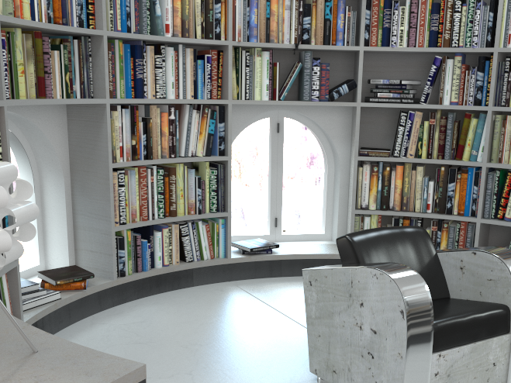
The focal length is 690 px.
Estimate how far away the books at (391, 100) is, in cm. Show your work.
Endpoints: (365, 99), (418, 101)
True size ≈ 38.9 cm
Size in pixels = √((418 − 365)² + (101 − 99)²) = 53 px
Distance from the camera = focal length × true size ÷ size in pixels = 690 × 38.9 ÷ 53 = 506.4 cm
